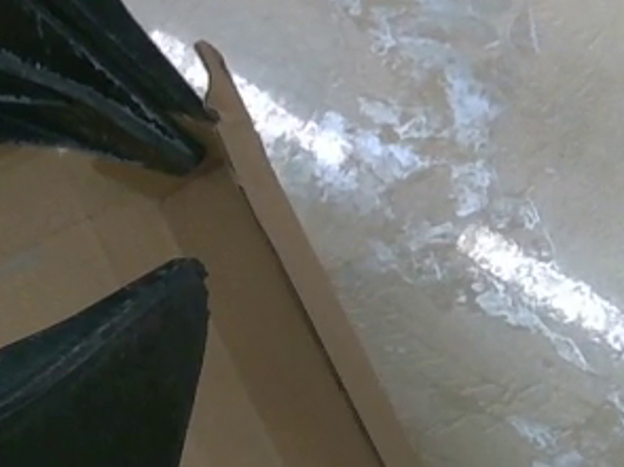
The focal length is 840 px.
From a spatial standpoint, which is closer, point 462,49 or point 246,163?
point 246,163

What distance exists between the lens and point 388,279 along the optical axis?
0.299 meters

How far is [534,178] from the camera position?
0.972 feet

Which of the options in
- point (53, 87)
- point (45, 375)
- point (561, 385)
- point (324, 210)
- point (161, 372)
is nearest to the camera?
point (45, 375)

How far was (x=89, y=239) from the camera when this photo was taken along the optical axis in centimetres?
29.3

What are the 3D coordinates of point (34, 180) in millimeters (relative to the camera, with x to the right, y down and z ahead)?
(-93, -19, 298)

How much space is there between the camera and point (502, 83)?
304mm

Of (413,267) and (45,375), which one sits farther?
(413,267)

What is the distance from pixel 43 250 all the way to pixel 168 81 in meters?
0.137

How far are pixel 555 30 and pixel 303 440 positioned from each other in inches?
6.84

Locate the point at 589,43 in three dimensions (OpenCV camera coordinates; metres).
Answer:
(0.105, -0.072, 0.301)

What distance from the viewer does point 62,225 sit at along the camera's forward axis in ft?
0.972

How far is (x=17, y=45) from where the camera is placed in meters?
0.151

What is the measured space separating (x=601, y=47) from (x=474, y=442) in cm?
15.2

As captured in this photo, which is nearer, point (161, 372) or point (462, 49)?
point (161, 372)

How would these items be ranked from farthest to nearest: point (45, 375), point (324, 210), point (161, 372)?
point (324, 210), point (161, 372), point (45, 375)

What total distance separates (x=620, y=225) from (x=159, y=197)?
0.160 meters

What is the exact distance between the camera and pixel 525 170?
0.976 feet

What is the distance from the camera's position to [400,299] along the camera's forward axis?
0.976ft

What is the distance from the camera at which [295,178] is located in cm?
31.1

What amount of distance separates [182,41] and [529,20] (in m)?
0.134

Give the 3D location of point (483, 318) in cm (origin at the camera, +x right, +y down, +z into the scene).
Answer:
(6.1, 3.0, 29.2)

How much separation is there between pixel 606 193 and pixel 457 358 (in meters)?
0.080
